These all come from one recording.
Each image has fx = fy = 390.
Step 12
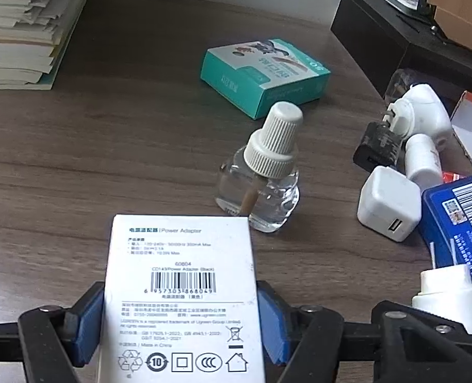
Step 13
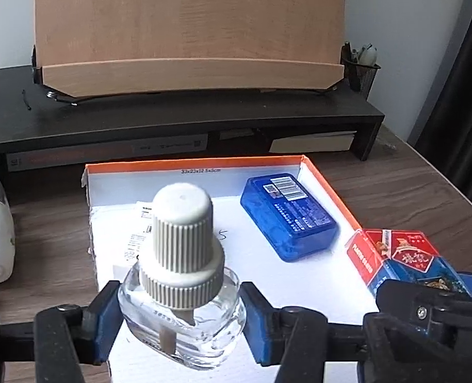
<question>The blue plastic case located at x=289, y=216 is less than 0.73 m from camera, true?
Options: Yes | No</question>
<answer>Yes</answer>
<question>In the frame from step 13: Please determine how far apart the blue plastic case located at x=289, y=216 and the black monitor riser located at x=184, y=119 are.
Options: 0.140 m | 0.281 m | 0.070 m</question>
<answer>0.140 m</answer>
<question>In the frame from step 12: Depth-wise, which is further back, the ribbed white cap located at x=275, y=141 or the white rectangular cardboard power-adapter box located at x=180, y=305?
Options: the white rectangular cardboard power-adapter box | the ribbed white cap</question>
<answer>the ribbed white cap</answer>
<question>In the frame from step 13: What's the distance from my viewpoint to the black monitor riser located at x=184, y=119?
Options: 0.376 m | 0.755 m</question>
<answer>0.376 m</answer>
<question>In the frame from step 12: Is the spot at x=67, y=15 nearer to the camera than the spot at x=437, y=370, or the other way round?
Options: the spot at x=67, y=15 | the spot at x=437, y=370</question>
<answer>the spot at x=437, y=370</answer>
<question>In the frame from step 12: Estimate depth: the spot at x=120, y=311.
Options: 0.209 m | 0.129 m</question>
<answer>0.129 m</answer>
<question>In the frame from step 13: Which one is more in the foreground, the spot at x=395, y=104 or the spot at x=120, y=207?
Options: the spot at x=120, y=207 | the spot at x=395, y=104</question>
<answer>the spot at x=120, y=207</answer>
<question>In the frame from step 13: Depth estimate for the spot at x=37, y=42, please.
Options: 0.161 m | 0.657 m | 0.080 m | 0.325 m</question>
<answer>0.325 m</answer>
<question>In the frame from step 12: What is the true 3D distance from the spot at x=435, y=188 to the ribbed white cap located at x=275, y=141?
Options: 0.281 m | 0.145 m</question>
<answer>0.145 m</answer>
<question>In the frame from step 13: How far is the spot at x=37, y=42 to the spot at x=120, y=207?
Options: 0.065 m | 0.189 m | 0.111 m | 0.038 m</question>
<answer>0.189 m</answer>
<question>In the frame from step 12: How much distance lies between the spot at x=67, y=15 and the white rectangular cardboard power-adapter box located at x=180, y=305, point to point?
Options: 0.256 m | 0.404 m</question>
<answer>0.256 m</answer>
